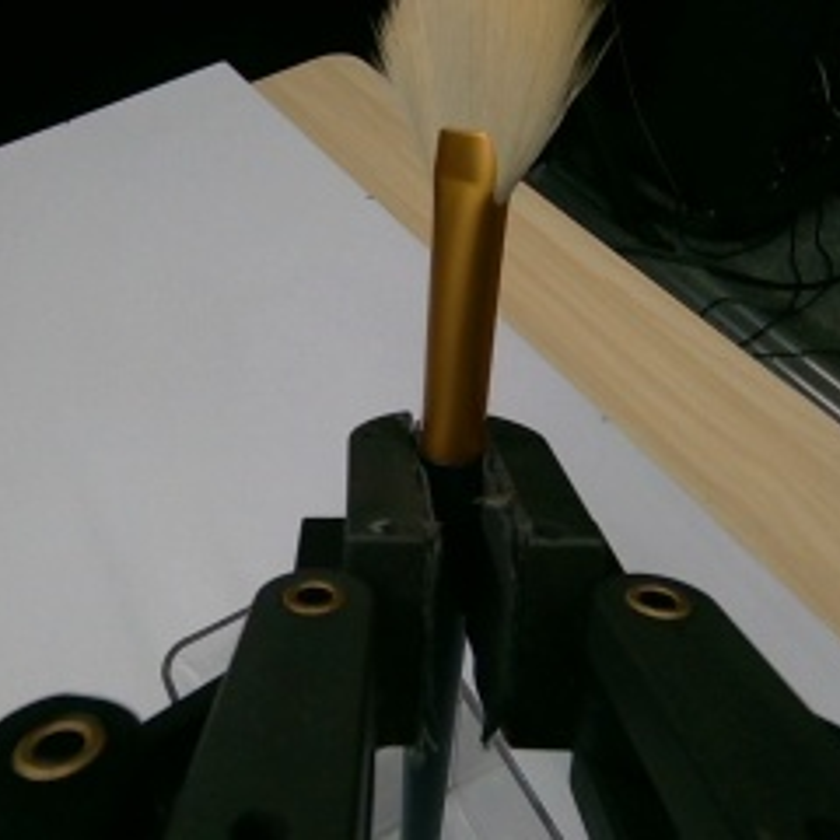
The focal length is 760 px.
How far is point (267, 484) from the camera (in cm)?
33.4
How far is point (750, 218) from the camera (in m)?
1.339
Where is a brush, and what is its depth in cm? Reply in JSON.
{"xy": [484, 61], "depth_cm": 7.5}
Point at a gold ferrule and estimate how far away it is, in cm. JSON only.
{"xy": [470, 218], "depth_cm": 8.1}
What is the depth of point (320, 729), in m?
0.055
